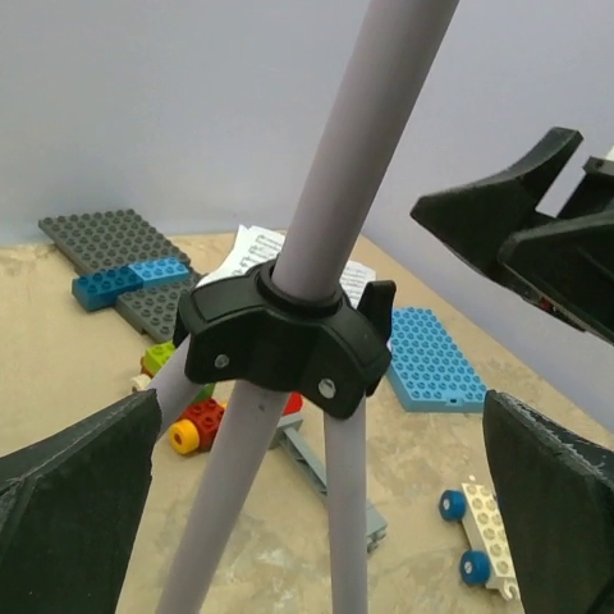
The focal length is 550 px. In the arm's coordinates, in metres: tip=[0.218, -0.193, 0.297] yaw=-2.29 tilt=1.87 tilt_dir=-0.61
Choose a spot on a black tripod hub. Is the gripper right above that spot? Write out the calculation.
Black tripod hub: pixel (285, 339)
Where the gripper would land: below the picture
Offset right in the picture: about -0.013 m
Offset up in the picture: about 0.014 m
Picture right, in the arm's axes = (cos(yaw), sin(yaw)) = (cos(-2.29), sin(-2.29)) = (-0.659, -0.752)
Picture up, in the arm's axes = (-sin(yaw), cos(yaw)) = (0.752, -0.659)
Move = offset right * picture right + offset up * picture up = -0.013 * (-0.659, -0.752) + 0.014 * (0.752, -0.659) = (0.019, 0.001) m
New position = tip + move = (0.218, -0.193) + (0.019, 0.001) = (0.237, -0.192) m
Distance to move = sqrt(0.019^2 + 0.001^2) = 0.019 m
Lined up (within 0.02 m)? 0.019 < 0.02, so yes
